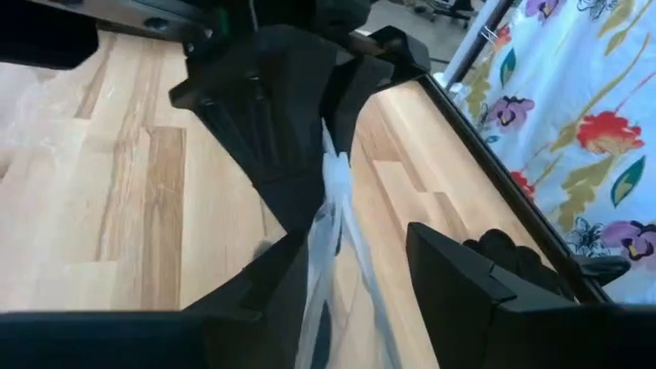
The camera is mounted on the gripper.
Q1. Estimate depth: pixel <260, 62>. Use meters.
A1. Estimated at 0.099 meters.

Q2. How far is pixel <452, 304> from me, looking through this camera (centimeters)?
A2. Maybe 7.5 centimeters.

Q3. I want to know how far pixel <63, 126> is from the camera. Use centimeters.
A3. That's 31.8 centimeters.

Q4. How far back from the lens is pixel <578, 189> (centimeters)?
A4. Around 104.5 centimeters.

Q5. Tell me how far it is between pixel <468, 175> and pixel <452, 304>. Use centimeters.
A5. The distance is about 43.2 centimeters.

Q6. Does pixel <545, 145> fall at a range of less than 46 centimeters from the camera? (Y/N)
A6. N

